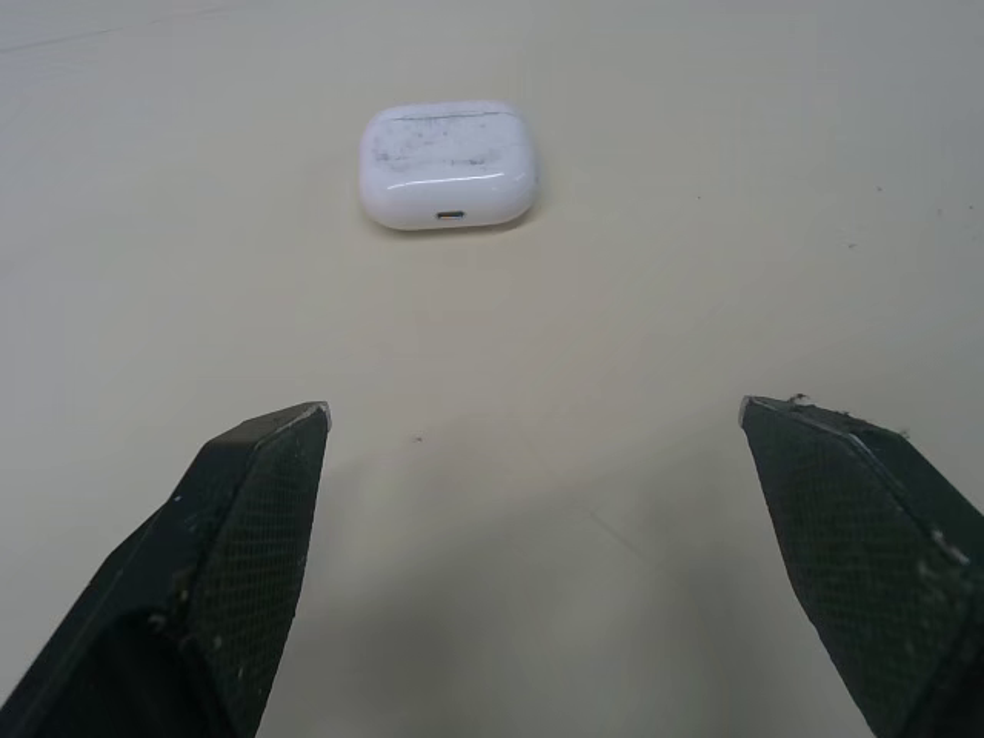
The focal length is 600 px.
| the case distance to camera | 162 mm. |
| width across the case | 48 mm. |
